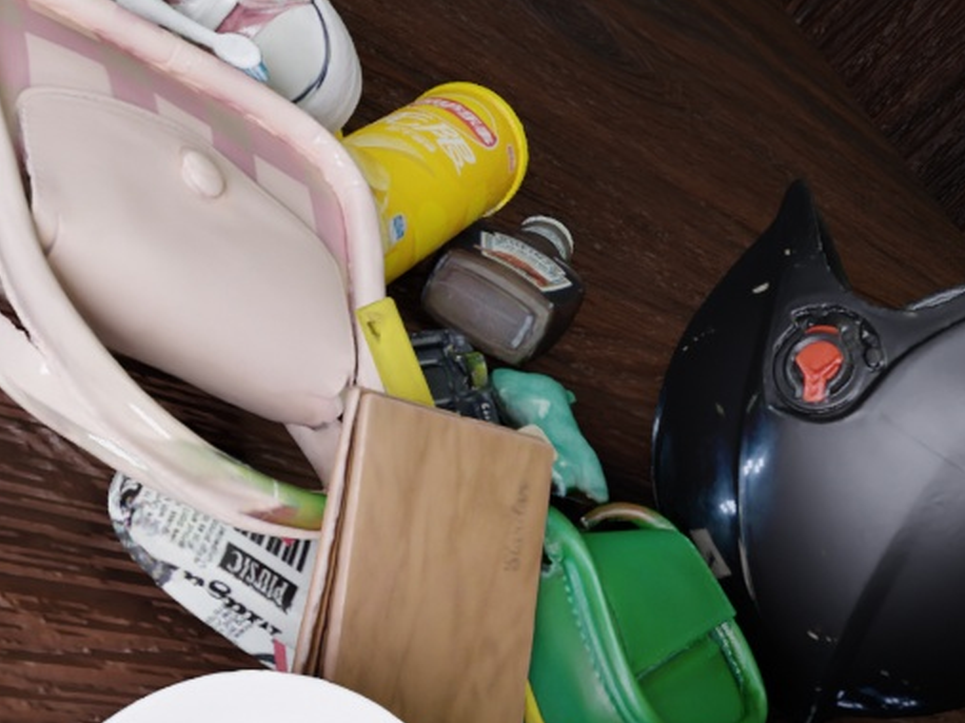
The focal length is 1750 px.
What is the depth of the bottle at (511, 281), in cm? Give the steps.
Edges: (420, 292), (582, 292)
True span ≈ 9.0 cm
Span in the image = 582 - 420 = 162 px
Depth = focal length · true span / span in the image = 1750 · 9.0 / 162 = 97.2 cm
